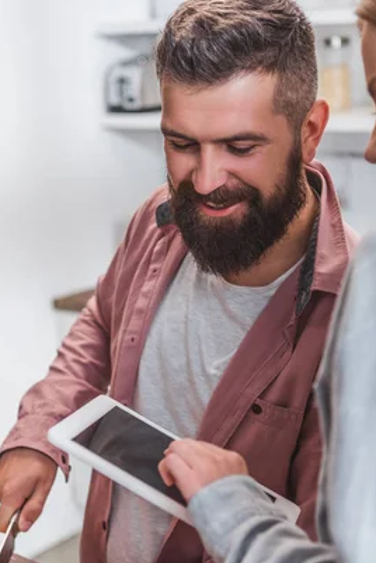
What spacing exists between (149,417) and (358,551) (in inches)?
36.1

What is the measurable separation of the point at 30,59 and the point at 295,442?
1.91 m

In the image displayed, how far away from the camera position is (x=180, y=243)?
1.60m

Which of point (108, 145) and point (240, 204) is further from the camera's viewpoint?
point (108, 145)

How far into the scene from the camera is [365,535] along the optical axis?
25.5 inches

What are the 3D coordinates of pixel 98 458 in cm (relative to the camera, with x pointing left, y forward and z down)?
(10, 112, 20)

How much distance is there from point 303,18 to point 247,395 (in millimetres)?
536

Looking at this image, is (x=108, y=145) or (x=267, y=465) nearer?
(x=267, y=465)

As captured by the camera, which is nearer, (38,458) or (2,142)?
(38,458)

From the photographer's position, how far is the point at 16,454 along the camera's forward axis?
5.06ft

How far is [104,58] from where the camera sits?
126 inches

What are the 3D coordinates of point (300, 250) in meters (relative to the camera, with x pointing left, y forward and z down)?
(-0.16, 1.46, -0.04)

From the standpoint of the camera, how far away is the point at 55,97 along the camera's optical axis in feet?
9.93

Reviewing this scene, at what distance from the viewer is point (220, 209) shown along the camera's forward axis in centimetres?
139

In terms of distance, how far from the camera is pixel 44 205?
3.02 m

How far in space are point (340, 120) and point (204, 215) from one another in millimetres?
1366

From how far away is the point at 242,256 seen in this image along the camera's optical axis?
141 centimetres

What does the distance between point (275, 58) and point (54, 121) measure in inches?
68.4

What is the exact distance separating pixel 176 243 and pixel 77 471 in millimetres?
1746

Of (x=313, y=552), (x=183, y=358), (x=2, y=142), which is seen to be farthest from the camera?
(x=2, y=142)

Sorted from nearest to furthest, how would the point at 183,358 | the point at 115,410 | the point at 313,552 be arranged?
the point at 313,552, the point at 115,410, the point at 183,358

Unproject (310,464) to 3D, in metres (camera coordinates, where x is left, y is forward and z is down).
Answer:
(-0.16, 1.31, 0.24)

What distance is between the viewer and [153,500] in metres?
1.04
